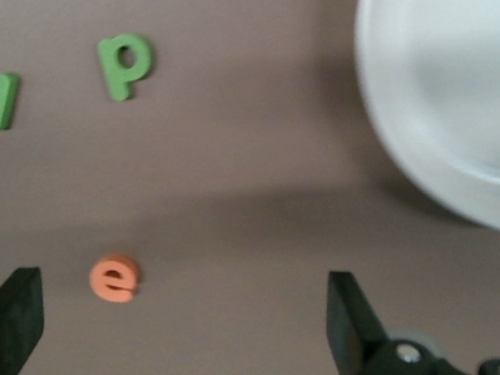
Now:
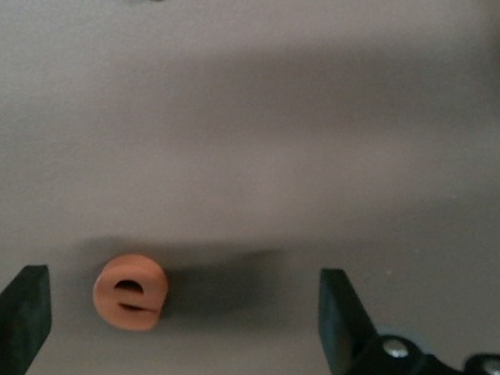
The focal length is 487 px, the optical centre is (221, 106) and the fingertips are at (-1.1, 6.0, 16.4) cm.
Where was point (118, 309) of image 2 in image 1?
[106, 288]
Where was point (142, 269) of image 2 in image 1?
[121, 263]
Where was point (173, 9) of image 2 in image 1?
[137, 106]
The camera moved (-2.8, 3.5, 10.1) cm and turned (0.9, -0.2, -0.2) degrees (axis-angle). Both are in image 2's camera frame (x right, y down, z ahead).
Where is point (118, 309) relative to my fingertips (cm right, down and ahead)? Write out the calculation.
Same point in image 1: (106, 288)
Lens distortion: small
Without the rotation = (106, 288) rotated by (-0.9, 0.2, 0.2) degrees = (106, 296)
Parallax in y = 296 - 309 = -13 px
Pixels from centre = 296 - 106 = 190 px
Depth = (focal length * move down - pixels from centre * move ahead) / parallax = (487 * 3.5 - 190 * 10.1) / (-13) = (1704.5 - 1919) / (-13) = -214.5 / (-13) = 16.5 cm
Right of the camera = (x - centre x) * depth / focal length = (118 - 221) * 16.5 / 487 = -3.5 cm
Down from the camera = (y - centre y) * depth / focal length = (309 - 106) * 16.5 / 487 = 6.9 cm
Offset = (right, down, depth) - fingertips = (-3.5, 6.9, 16.5) - (-1.1, 6.0, 16.4) = (-2.4, 0.9, 0.1) cm
If I closed now, would that point be between the fingertips? maybe
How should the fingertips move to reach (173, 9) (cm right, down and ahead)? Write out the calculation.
Same point in image 1: (137, 106)
Lens distortion: small
Without the rotation = (137, 106) rotated by (-0.9, 0.2, 0.2) degrees = (139, 113)
Parallax in y = 113 - 9 = 104 px
Pixels from centre = 113 - 106 = 7 px
Depth = (focal length * move down - pixels from centre * move ahead) / parallax = (487 * 3.5 - 7 * 10.1) / 104 = (1704.5 - 70.7) / 104 = 1633.8 / 104 = 15.7 cm
Right of the camera = (x - centre x) * depth / focal length = (173 - 221) * 15.7 / 487 = -1.5 cm
Down from the camera = (y - centre y) * depth / focal length = (9 - 106) * 15.7 / 487 = -3.1 cm
Offset = (right, down, depth) - fingertips = (-1.5, -3.1, 15.7) - (-1.1, 6.0, 16.4) = (-0.4, -9.1, -0.7) cm
If I closed now, would that point be between the fingertips? no
